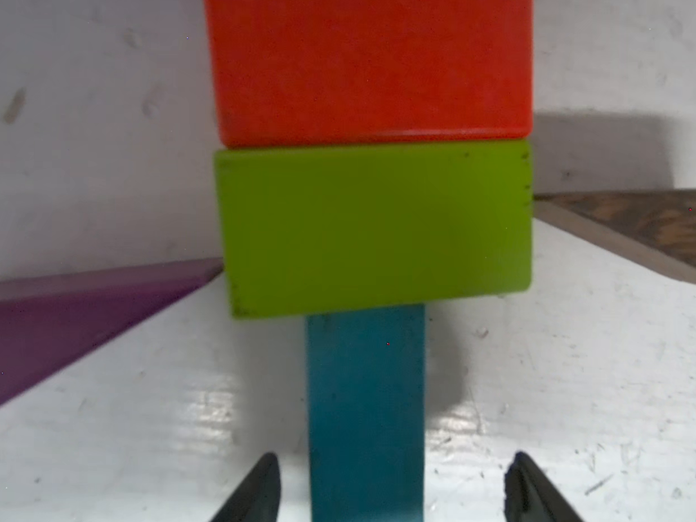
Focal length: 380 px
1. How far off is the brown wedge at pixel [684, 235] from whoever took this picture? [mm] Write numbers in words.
eighty-five millimetres
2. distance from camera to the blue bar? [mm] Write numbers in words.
ninety-four millimetres
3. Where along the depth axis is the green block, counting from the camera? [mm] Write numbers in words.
seventy-three millimetres
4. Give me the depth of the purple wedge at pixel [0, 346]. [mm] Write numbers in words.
sixty-five millimetres
